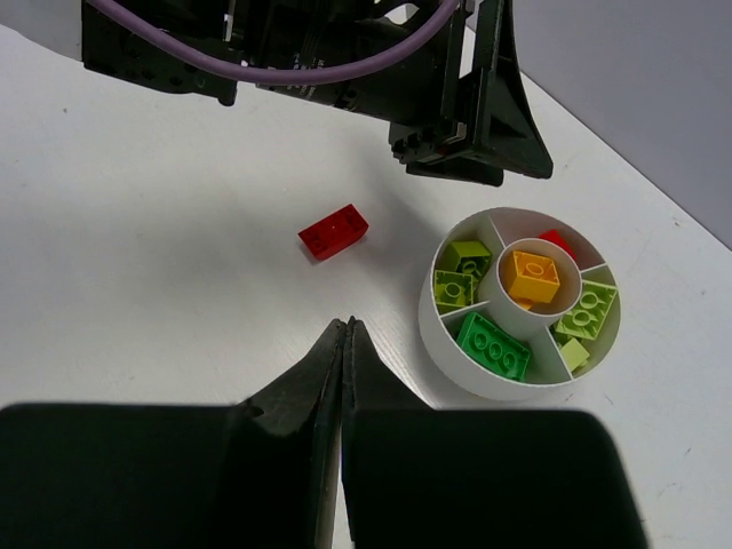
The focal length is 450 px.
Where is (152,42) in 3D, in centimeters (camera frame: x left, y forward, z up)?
(10.0, 20.8, 11.2)

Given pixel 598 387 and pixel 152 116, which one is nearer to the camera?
pixel 598 387

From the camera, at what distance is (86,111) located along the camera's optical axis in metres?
0.510

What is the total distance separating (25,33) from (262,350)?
27.3cm

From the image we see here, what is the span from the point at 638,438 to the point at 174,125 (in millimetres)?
571

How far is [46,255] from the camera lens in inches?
17.06

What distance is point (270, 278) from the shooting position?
0.436m

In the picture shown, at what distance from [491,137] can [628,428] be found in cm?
29.2

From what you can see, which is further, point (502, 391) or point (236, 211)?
point (236, 211)

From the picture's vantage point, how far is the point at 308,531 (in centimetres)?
7.0

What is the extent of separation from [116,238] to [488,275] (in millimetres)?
361

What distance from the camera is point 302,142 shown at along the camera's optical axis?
1.665 ft

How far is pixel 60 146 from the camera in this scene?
488 millimetres

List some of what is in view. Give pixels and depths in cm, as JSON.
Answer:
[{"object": "darker green lego", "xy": [494, 347], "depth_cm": 34.3}, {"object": "dish", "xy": [440, 339], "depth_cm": 33.7}, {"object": "orange lego", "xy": [534, 275], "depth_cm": 32.4}]

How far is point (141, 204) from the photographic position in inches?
18.22

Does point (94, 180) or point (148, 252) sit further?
point (94, 180)

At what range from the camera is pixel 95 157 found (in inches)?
19.07

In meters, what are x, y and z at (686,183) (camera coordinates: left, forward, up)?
(-0.348, 0.481, 0.106)
